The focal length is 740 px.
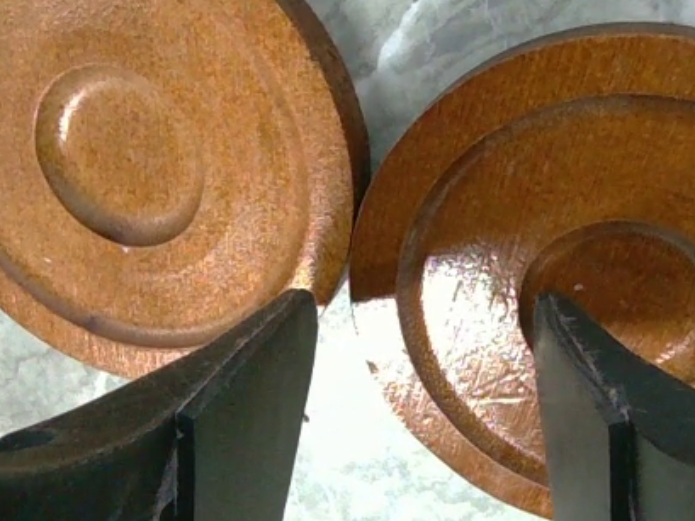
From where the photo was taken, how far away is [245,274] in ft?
0.543

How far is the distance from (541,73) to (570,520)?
7.2cm

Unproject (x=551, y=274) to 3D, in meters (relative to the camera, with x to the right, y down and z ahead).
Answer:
(0.040, 0.003, 0.142)

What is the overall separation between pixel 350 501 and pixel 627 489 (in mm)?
138

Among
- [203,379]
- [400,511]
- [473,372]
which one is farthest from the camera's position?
[400,511]

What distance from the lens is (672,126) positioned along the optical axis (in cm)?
12.1

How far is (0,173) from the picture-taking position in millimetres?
177

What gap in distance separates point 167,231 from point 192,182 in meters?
0.014

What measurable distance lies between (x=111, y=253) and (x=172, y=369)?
0.078m

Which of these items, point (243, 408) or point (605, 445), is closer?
point (605, 445)

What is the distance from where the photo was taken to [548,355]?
11.9 centimetres

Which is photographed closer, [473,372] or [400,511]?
[473,372]

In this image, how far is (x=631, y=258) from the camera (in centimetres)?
13.6

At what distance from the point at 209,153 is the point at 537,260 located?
70 mm

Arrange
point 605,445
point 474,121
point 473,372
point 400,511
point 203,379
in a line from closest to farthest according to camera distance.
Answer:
point 605,445
point 203,379
point 474,121
point 473,372
point 400,511

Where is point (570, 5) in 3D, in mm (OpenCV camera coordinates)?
(40, -46, 125)

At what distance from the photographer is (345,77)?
0.470 ft

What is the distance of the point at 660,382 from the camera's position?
90 mm

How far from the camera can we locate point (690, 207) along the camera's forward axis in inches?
4.97

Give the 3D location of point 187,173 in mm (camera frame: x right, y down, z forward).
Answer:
(-33, -19, 162)

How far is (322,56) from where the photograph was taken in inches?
5.44

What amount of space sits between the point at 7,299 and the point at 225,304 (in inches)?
2.29

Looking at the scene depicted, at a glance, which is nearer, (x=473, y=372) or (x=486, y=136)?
(x=486, y=136)
